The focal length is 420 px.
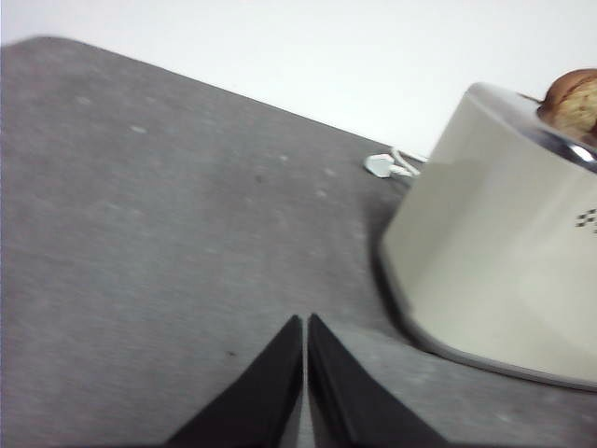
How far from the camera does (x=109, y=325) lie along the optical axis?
0.254 metres

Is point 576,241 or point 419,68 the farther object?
point 419,68

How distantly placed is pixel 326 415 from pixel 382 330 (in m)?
0.259

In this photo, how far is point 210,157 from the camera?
482 mm

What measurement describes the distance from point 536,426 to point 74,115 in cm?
50.9

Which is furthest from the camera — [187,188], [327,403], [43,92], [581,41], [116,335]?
[581,41]

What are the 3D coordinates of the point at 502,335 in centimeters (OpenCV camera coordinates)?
(13.9, 7.9, 30.2)

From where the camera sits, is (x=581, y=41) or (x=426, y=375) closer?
(x=426, y=375)

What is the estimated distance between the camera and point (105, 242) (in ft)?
1.016

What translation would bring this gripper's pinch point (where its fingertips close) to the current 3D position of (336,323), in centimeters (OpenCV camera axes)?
(2.2, 4.6, 20.2)

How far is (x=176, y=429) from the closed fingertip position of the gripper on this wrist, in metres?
0.137

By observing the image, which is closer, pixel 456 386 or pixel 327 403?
pixel 327 403

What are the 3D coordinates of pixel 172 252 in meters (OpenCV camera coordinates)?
(-0.103, 0.021, 0.326)

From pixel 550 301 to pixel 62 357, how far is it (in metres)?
0.299

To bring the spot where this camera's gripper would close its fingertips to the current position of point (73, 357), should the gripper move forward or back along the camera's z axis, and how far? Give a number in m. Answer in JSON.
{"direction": "forward", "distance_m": 0.106}

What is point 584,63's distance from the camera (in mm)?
715

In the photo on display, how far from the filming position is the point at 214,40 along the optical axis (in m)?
0.660

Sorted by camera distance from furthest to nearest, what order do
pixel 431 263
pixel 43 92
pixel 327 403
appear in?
pixel 43 92 > pixel 431 263 > pixel 327 403

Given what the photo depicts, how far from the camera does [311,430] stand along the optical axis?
24.4cm

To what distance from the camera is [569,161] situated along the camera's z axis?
238 millimetres

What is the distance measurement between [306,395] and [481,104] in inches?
9.01

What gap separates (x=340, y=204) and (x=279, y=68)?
12.15 inches

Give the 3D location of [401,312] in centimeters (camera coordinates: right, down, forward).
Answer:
(7.6, 6.9, 33.6)

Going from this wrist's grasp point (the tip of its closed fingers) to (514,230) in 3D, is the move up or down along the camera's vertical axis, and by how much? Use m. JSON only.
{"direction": "up", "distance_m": 0.026}

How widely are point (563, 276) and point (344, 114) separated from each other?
52.5cm

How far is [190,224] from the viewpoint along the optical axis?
36.5 centimetres

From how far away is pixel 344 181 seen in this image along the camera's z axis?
0.560 metres
